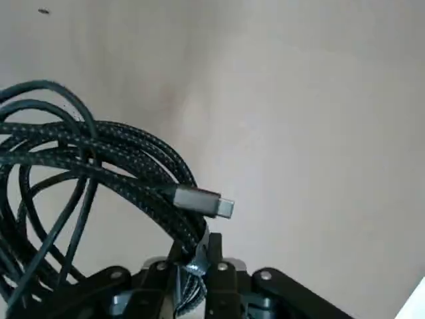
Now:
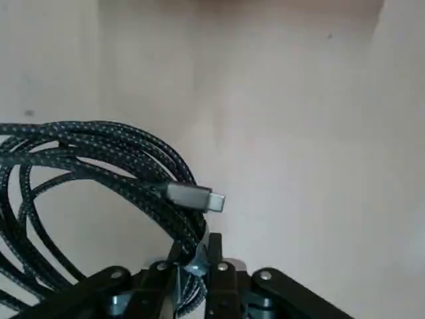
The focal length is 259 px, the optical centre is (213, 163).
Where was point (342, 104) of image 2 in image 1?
[391, 12]
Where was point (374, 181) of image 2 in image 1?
[407, 100]
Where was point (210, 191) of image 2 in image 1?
moved
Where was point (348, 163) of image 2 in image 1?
[384, 79]
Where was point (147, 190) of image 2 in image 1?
moved
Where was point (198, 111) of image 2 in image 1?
[239, 11]
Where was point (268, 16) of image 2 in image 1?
out of view
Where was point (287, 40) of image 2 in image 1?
out of view
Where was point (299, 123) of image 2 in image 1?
[342, 32]
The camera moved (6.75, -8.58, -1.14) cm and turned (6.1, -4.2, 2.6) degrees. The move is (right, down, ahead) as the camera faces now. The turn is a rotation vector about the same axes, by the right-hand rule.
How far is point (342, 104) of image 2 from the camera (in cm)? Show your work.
In image 1: (391, 12)
Lens distortion: small
With the camera's turn undone = (391, 12) rotated by (-6.1, 4.2, -2.6) degrees = (403, 32)
Shift in y = 32 - 104 = -72 px
Pixels from centre = 32 - 163 = -131 px
Depth = (focal length * move down - pixels from centre * move ahead) / shift = (259 * (-8.58) - (-131) * (-1.14)) / (-72) = (-2222.22 - 149.34) / (-72) = -2371.56 / (-72) = 32.9 cm
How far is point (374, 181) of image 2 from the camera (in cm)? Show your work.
In image 1: (407, 100)
Lens distortion: small
With the camera's turn undone = (407, 100) rotated by (-6.1, 4.2, -2.6) degrees = (431, 116)
Shift in y = 116 - 181 = -65 px
Pixels from centre = 116 - 163 = -47 px
Depth = (focal length * move down - pixels from centre * move ahead) / shift = (259 * (-8.58) - (-47) * (-1.14)) / (-65) = (-2222.22 - 53.58) / (-65) = -2275.8 / (-65) = 35.0 cm
